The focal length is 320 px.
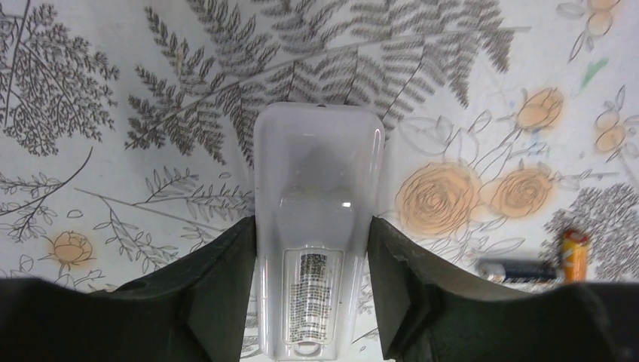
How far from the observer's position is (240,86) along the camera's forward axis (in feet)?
0.409

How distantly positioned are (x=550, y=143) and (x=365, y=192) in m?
0.088

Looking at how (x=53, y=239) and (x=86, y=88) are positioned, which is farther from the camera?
(x=53, y=239)

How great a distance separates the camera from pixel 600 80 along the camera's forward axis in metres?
0.132

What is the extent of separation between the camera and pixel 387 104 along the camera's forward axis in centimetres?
13.1

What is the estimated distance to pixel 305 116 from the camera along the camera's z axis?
0.115 metres

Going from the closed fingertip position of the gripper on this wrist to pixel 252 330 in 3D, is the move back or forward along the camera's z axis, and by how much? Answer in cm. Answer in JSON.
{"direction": "forward", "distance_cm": 3.1}

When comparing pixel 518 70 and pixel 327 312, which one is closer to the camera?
pixel 518 70

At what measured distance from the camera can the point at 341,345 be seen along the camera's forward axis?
6.70 inches

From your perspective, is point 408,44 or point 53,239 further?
point 53,239

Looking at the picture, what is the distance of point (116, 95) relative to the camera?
0.123m

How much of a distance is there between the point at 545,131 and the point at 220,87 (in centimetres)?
13.8

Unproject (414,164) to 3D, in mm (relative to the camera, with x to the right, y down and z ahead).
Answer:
(41, -9, 143)

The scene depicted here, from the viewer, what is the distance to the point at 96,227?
0.147 meters

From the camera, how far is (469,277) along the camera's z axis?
0.082 metres

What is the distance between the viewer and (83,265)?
15.6cm

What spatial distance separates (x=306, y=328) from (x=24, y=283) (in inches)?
5.59

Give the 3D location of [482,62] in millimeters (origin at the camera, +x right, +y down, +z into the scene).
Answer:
(63, -48, 126)

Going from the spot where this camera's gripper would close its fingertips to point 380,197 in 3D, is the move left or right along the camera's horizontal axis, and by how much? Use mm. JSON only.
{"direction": "right", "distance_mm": 29}

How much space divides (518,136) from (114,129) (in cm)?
17.0

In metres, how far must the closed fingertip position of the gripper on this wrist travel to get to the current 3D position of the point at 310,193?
0.028

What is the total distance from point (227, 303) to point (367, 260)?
0.082m

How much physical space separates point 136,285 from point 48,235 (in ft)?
0.363

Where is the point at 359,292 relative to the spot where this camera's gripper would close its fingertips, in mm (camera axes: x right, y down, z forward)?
(21, 35, 11)

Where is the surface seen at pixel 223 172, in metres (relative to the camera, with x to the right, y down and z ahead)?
(-0.042, -0.005, 0.139)
